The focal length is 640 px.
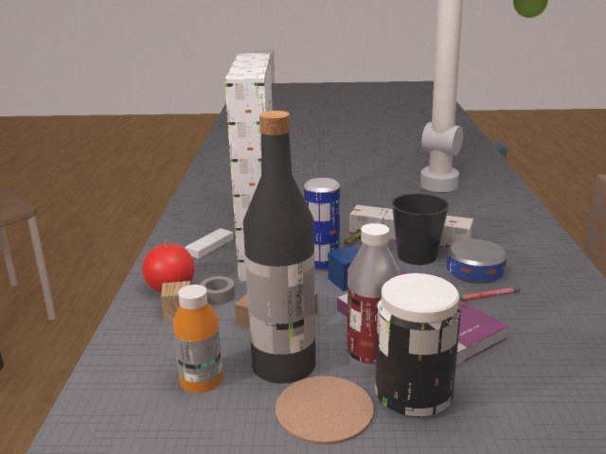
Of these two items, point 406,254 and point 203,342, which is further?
point 406,254

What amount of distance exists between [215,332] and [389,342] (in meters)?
0.191

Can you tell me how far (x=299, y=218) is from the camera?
2.158 ft

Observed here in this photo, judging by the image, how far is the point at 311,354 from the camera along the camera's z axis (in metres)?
0.732

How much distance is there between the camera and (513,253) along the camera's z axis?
3.313 feet

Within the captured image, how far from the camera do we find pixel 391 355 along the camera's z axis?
64.8cm

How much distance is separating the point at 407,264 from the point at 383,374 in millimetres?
339

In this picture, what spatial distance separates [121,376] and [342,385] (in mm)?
256

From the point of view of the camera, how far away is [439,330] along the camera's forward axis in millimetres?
623

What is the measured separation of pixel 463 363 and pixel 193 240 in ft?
1.681

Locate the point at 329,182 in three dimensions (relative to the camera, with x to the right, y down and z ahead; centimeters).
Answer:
(3.8, -6.6, 93.8)

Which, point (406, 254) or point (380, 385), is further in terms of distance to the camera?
point (406, 254)

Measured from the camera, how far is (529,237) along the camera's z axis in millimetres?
1062

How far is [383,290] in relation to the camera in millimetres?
651

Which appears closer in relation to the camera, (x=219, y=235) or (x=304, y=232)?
(x=304, y=232)

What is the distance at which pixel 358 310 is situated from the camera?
710mm

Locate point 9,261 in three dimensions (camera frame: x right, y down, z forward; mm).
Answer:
(-1231, 145, 2689)
